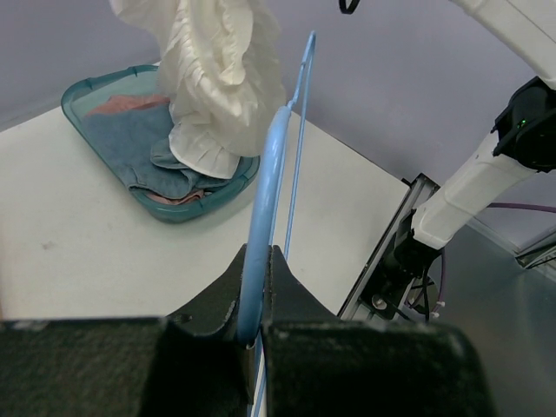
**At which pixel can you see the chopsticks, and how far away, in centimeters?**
I can't spot any chopsticks.

**Estimate the distance from the camera to the spot at pixel (177, 90). (Unit: centimeters) Answer in a sentence.**
The distance between the lens and the spot at pixel (177, 90) is 46.8 cm.

**How far from the camera would you say the spot at pixel (232, 175) is (centimeters)? Answer in a sentence.**
The spot at pixel (232, 175) sits 59.0 cm from the camera.

**At which pixel can you see the basket, and how far away, in centimeters?**
(87, 89), 65.7 cm

